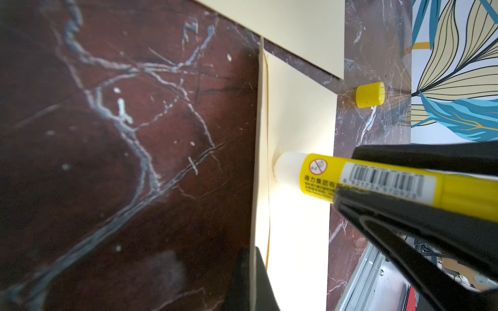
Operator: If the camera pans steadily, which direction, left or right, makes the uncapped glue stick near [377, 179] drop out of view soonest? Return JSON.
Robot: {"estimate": "left"}
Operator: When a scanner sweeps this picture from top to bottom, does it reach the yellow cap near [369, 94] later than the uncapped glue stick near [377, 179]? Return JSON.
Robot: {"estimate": "no"}
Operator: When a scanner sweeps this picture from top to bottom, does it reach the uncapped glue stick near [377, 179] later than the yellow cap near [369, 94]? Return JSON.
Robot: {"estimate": "yes"}
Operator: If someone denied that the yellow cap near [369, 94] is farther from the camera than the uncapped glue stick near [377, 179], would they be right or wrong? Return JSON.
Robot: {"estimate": "wrong"}
